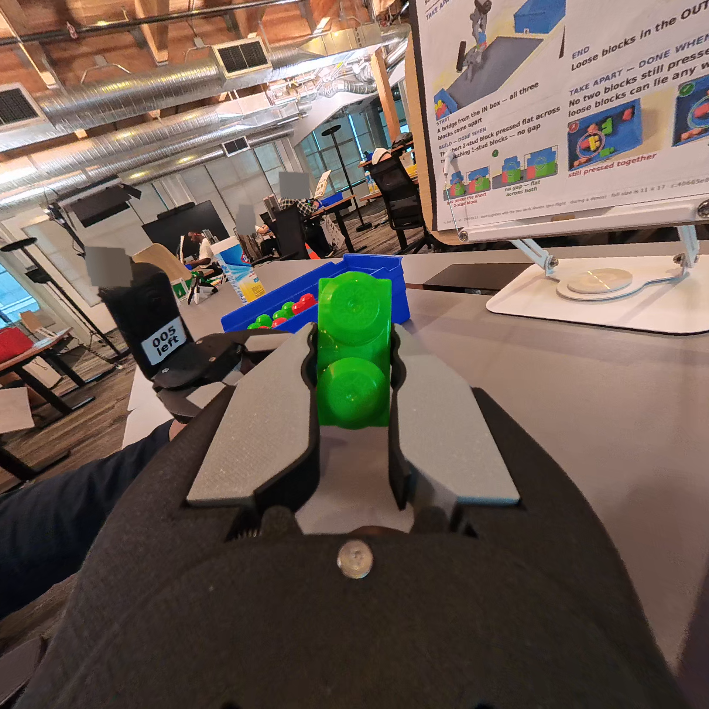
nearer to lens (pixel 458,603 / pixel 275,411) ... pixel 458,603
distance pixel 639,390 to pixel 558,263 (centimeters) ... 28.1
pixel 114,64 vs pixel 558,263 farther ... pixel 114,64
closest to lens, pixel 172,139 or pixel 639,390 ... pixel 639,390
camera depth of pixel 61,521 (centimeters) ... 28.4
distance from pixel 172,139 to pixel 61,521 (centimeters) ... 643.6
